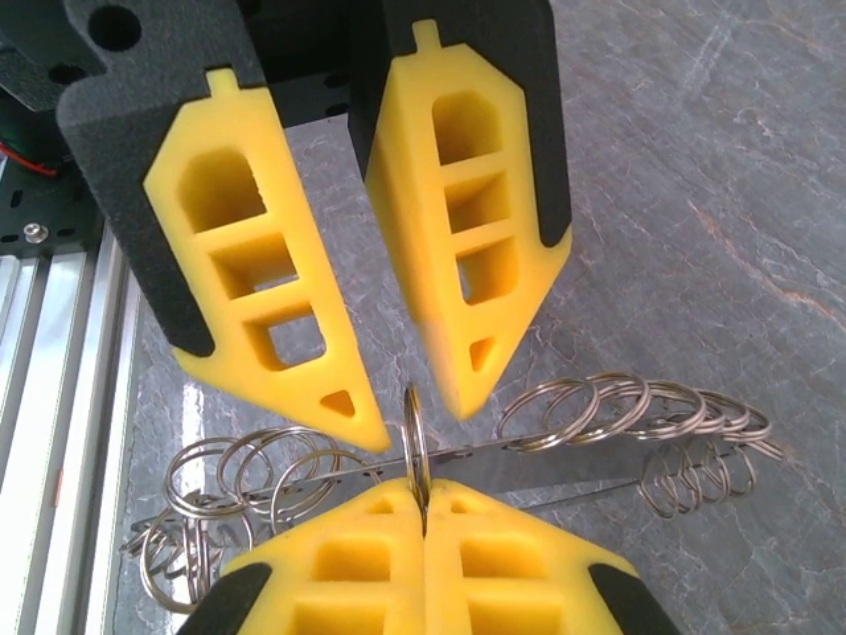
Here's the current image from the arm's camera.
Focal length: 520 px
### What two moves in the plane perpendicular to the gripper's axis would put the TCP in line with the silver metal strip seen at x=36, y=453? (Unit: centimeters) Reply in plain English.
The alignment correction needed for the silver metal strip seen at x=36, y=453 in the end effector's frame is 21.5 cm left and 11.9 cm down.

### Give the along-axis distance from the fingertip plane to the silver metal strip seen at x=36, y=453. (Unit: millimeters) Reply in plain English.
Counting only the direction the gripper points, the silver metal strip seen at x=36, y=453 is ahead of the jaw tips by 150 mm.

